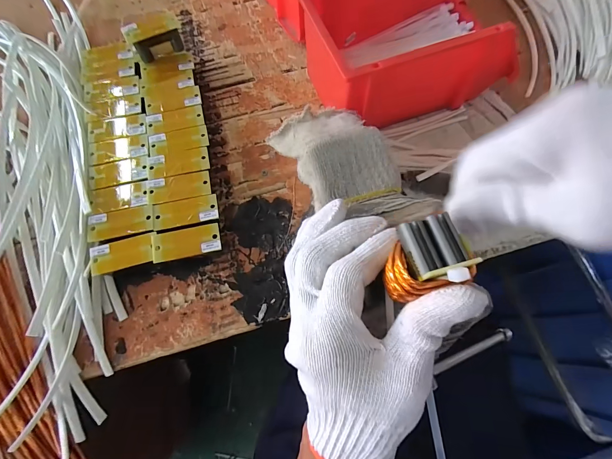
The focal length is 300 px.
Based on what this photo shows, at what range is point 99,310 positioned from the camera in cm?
32.6

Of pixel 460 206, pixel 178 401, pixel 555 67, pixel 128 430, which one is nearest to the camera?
pixel 460 206

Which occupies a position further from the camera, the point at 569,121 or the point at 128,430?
the point at 128,430

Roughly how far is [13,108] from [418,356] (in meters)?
0.566

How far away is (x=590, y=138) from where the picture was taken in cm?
13.5

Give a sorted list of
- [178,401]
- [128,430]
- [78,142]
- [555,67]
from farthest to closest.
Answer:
[178,401] → [128,430] → [555,67] → [78,142]

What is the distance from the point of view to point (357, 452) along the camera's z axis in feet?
0.590

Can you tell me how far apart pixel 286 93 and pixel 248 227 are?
0.213m

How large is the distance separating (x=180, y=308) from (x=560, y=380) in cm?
95.6

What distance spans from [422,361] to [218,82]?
1.482 ft

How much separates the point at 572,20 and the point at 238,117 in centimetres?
52.0

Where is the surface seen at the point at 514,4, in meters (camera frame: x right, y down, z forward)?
(0.340, -0.367, 0.494)

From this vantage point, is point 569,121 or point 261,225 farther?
point 261,225

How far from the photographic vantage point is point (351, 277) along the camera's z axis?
0.584 ft

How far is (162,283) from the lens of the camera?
1.133ft

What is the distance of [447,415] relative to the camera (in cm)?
49.3

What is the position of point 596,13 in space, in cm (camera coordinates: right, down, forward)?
(42.4, -31.5, 44.2)

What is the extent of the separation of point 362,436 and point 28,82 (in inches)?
22.87

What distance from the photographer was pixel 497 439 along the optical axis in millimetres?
455

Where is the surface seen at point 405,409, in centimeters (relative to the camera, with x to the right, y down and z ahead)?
(5.6, 10.1, 17.0)

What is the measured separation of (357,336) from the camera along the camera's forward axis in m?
0.171

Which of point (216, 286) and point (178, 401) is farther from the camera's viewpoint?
point (178, 401)

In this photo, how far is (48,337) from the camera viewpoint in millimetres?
308
